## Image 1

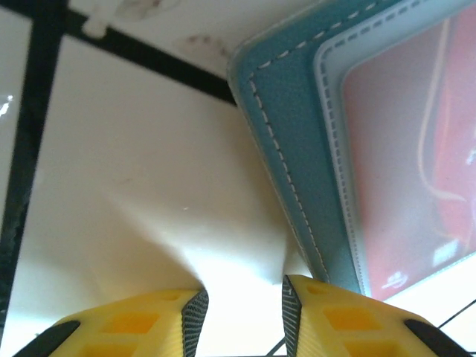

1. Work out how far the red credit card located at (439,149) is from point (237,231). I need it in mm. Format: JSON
{"result_mm": 60}
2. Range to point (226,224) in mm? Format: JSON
{"result_mm": 75}
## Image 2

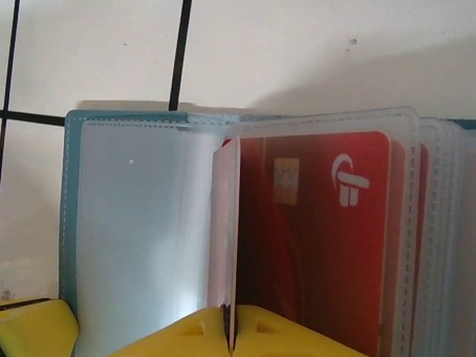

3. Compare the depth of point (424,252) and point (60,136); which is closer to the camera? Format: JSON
{"result": "point (424,252)"}
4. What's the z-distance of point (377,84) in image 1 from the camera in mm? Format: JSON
{"result_mm": 63}
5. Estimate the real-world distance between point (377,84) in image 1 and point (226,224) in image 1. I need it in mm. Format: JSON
{"result_mm": 47}
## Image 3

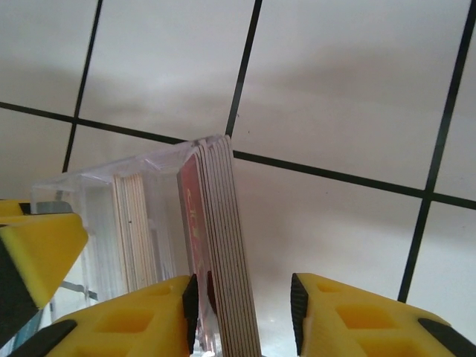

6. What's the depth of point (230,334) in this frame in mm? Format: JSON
{"result_mm": 85}
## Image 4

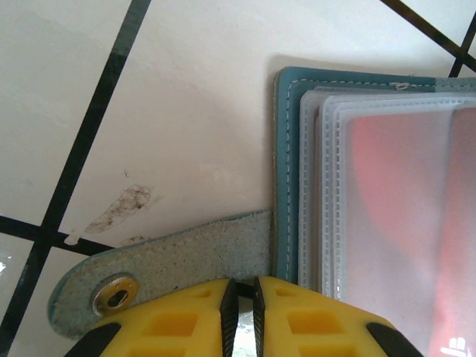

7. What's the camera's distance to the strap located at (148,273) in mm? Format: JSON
{"result_mm": 80}
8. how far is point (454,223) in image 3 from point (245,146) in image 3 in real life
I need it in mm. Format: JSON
{"result_mm": 104}
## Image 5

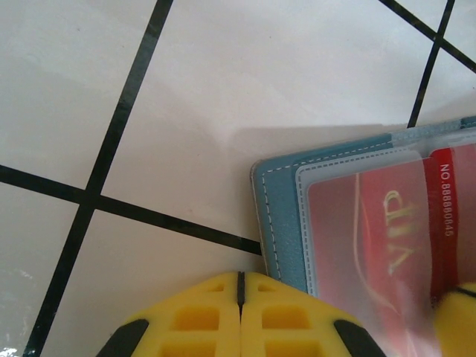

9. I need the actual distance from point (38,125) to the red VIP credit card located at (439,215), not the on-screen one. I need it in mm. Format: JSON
{"result_mm": 132}
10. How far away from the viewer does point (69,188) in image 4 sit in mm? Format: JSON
{"result_mm": 75}
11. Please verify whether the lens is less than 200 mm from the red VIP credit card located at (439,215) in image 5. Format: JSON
{"result": true}
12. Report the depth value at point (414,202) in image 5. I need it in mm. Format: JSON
{"result_mm": 102}
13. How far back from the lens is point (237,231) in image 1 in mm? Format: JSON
{"result_mm": 78}
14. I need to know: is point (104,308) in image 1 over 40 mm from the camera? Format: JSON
{"result": true}
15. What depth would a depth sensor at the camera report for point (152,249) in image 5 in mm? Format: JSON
{"result_mm": 85}
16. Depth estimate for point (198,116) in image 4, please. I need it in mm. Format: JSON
{"result_mm": 82}
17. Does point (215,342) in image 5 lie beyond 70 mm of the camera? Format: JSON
{"result": false}
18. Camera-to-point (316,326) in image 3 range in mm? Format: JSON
{"result_mm": 67}
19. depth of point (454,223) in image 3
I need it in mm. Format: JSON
{"result_mm": 131}
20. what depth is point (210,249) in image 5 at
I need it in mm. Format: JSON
{"result_mm": 91}
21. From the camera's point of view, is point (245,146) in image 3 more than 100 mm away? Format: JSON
{"result": true}
